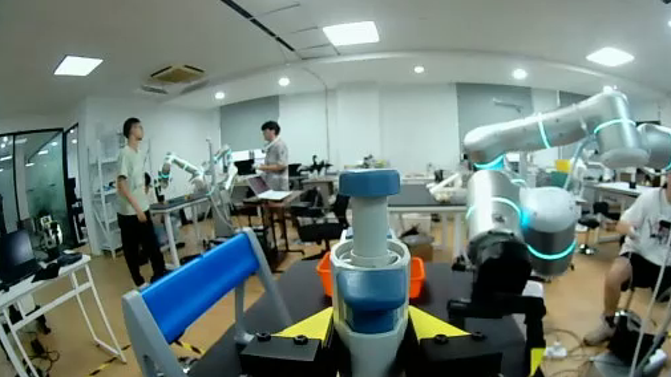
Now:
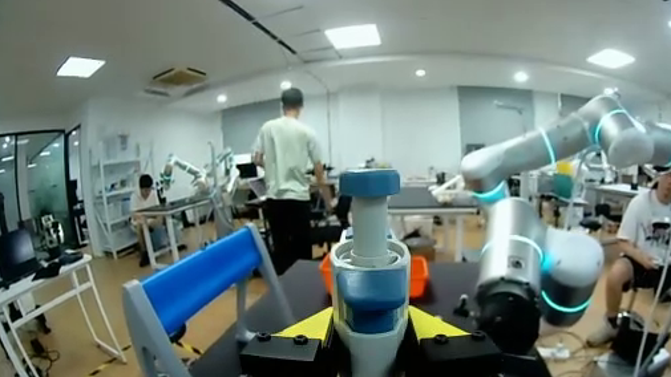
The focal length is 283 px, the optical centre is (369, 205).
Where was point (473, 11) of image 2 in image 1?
[472, 8]
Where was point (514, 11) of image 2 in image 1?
[513, 8]
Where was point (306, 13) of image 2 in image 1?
[303, 11]
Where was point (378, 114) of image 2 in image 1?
[376, 111]
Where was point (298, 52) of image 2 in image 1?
[296, 49]
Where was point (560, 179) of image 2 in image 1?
[558, 177]
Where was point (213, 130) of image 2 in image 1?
[211, 127]
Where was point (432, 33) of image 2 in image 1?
[430, 31]
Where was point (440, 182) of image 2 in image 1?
[438, 179]
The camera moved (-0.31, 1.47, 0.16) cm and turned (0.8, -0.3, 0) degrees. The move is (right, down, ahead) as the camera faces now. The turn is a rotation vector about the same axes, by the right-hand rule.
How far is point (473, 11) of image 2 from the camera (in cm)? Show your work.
In image 1: (472, 8)
Lens distortion: too large to triangulate
Depth by eye ≈ 227.1 cm
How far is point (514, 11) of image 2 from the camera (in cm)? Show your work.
In image 1: (513, 8)
Lens distortion: too large to triangulate
Depth by eye ≈ 210.4 cm
